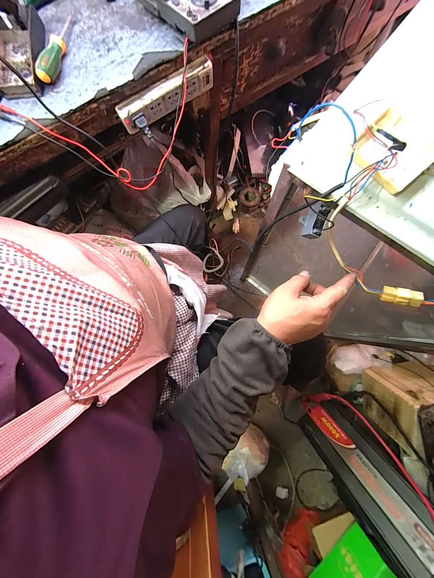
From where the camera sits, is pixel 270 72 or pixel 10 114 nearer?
pixel 10 114

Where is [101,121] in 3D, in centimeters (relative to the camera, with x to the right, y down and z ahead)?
(-23.4, -34.4, 42.4)

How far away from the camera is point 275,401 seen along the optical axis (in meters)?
1.055

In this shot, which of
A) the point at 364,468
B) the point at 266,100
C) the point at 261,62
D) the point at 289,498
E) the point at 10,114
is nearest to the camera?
the point at 10,114

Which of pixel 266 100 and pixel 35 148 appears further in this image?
pixel 266 100

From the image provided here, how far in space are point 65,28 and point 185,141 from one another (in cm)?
51.4

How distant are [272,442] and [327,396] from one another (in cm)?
33.2

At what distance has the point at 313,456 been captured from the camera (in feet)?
3.356

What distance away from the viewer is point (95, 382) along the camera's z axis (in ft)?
0.585

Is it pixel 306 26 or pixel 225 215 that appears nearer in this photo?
pixel 306 26

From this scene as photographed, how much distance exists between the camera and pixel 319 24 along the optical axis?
0.525m

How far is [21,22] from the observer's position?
1.150 feet

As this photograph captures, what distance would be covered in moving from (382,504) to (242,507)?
1.587 feet

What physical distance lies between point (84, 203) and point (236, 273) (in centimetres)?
80.5

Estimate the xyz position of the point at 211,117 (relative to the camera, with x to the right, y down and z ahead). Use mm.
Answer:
(-15, -485, 577)

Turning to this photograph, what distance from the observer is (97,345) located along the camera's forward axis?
19.3cm

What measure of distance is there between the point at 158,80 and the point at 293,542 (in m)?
1.529

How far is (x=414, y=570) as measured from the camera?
1.920 feet

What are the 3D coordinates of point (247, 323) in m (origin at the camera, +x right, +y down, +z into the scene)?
(0.045, 0.048, 0.327)

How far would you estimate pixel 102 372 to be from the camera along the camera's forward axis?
187mm

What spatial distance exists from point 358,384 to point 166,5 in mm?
1266

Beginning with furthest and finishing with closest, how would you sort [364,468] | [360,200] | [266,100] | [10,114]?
1. [266,100]
2. [364,468]
3. [10,114]
4. [360,200]

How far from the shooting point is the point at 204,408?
0.327 metres
